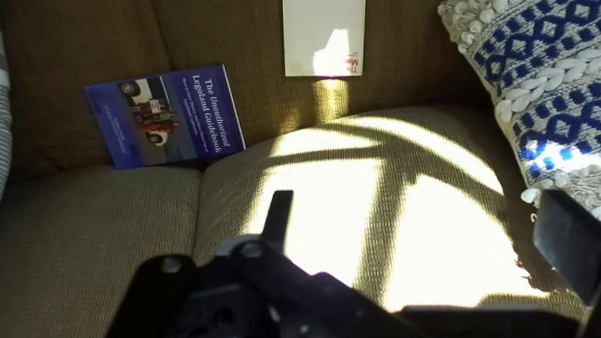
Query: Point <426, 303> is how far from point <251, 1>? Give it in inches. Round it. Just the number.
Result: 19
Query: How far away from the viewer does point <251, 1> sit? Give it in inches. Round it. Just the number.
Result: 27
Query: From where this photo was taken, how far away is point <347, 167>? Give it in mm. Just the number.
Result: 623
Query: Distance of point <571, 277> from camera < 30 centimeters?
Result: Yes.
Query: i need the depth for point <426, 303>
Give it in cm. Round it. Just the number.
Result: 51
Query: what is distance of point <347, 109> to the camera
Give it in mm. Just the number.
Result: 745
